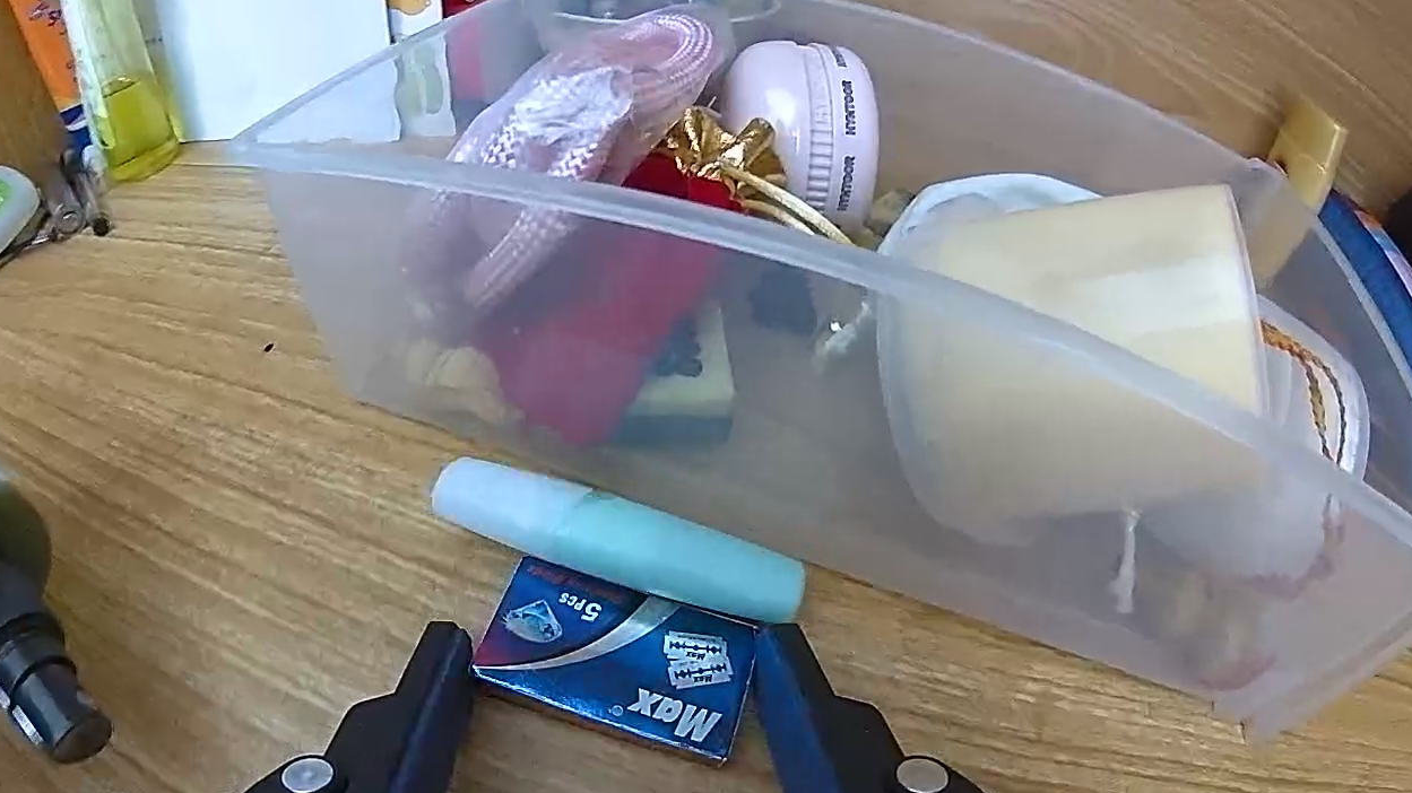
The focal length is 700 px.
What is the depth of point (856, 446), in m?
0.10
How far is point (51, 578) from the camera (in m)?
0.13
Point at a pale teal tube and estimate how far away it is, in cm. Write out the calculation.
Position in the image: (597, 532)
Endpoints: (437, 481), (801, 599)
Span in the image = √((801 − 437)² + (599 − 481)²) = 383 px
True span ≈ 7.3 cm
Distance = focal length × true span / span in the image = 700 × 7.3 / 383 = 13.3 cm
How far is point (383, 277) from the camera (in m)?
0.12
